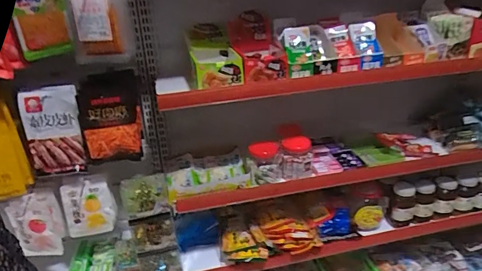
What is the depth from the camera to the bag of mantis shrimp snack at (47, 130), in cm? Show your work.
Opposite edges: (43, 87), (57, 174)
Physical span parallel to the image plane: about 23.4 cm
Span in pixels = sqrt((57 - 43)^2 + (174 - 87)^2) = 88 px
Focal length: about 390 px
Distance = focal length * physical span / span in pixels = 390 * 23.4 / 88 = 103.7 cm
